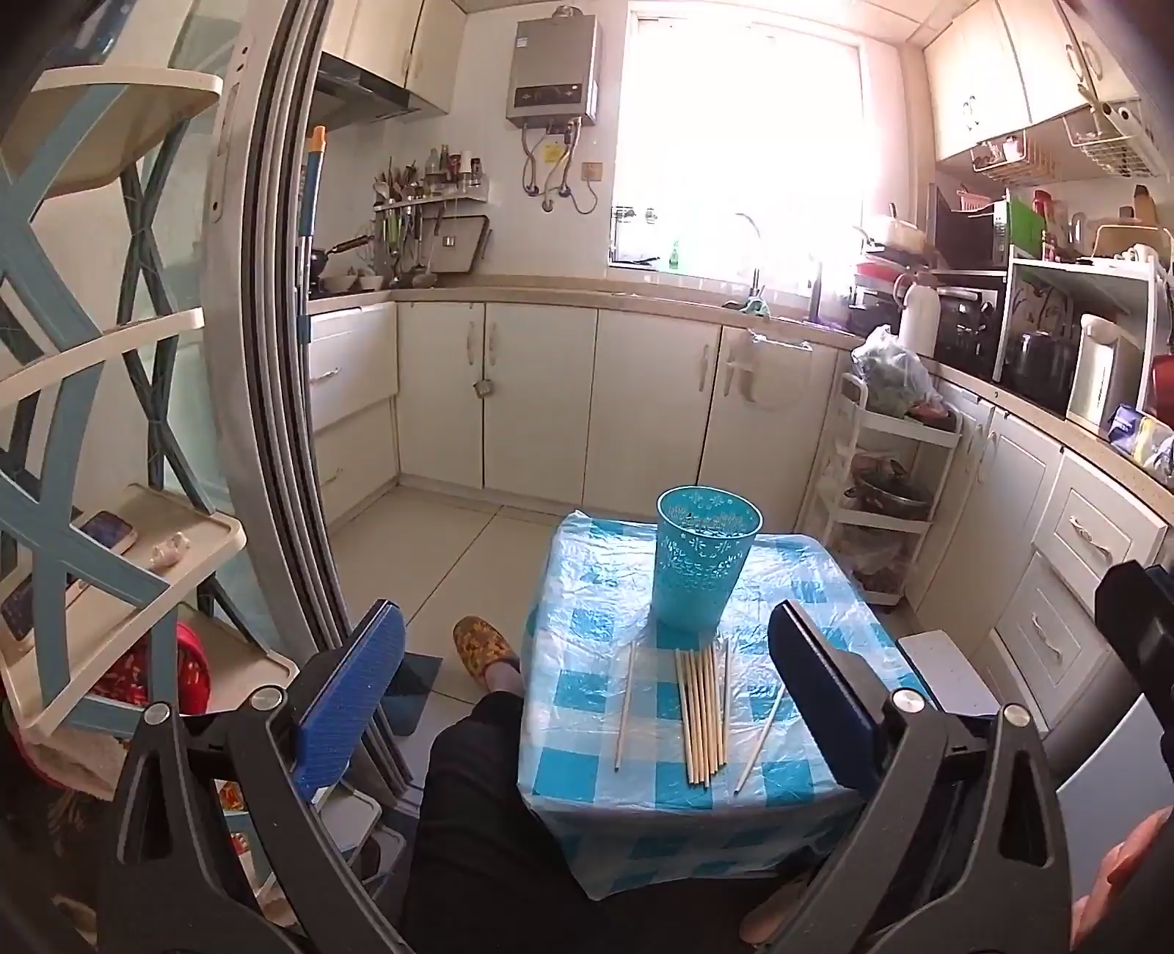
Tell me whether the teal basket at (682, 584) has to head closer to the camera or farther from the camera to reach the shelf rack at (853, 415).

farther

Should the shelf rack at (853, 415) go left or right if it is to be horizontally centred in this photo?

left

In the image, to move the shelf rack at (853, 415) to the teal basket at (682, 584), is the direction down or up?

down

